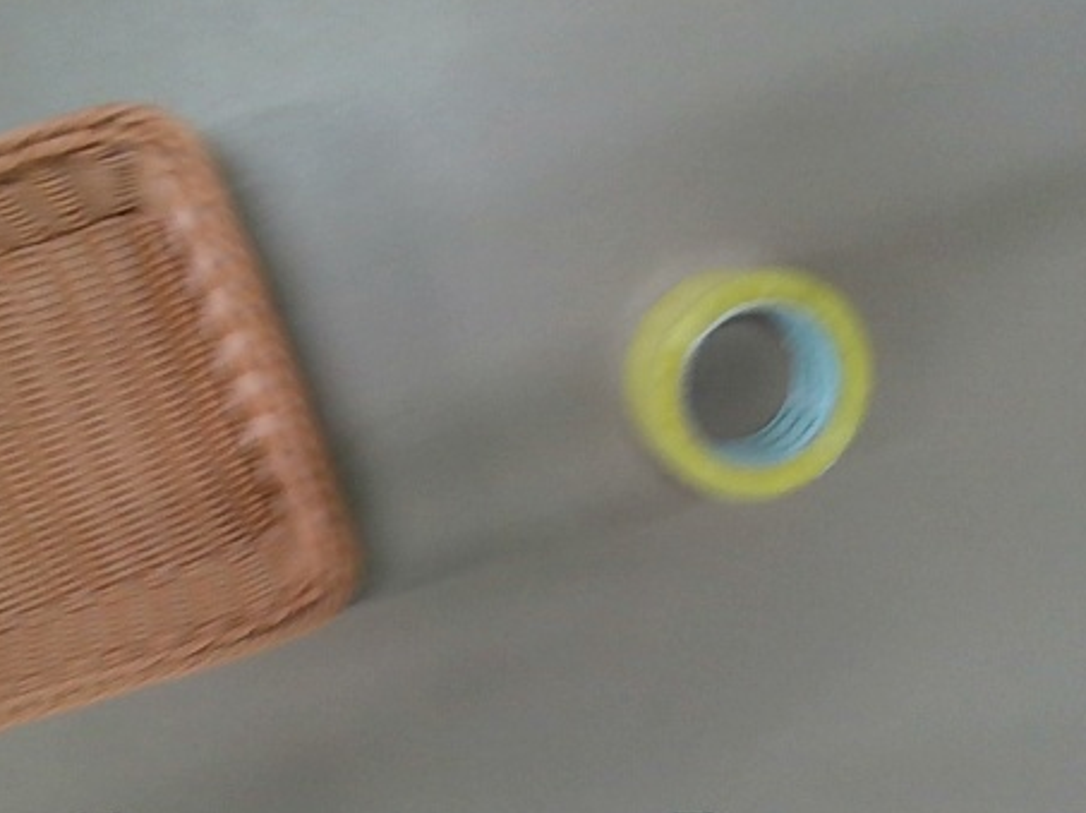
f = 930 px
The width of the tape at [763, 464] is 0.114 m.
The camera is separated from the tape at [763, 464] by 0.457 m.
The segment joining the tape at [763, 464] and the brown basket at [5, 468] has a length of 0.375 m.
